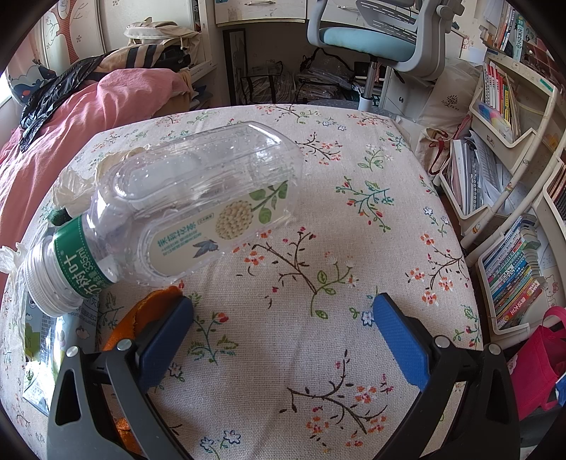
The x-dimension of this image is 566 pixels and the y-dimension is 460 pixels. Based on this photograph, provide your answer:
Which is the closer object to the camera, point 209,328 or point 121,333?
point 121,333

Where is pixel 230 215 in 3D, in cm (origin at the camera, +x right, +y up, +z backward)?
(-2.3, 1.0, -9.5)

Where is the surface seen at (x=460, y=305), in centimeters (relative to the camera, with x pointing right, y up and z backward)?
(11.7, -4.4, -10.3)

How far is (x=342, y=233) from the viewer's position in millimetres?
139

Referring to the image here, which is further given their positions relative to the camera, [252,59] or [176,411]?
[252,59]

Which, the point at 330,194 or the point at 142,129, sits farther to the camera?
the point at 142,129

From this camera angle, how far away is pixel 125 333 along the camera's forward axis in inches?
3.10

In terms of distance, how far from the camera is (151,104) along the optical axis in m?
0.38

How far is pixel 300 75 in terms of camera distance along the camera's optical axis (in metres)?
1.05

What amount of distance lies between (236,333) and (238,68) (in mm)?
1416

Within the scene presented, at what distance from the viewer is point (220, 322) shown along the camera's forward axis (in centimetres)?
10.8

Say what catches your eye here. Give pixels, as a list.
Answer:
- bottle [184, 202]
- carton [46, 340]

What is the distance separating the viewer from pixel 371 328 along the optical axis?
10.3 centimetres

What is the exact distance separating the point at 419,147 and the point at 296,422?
89.2 cm

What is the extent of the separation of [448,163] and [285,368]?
2.857 ft

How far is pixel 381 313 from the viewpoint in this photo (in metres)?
0.10

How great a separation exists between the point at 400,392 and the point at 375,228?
106 mm

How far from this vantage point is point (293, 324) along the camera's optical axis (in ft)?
0.35
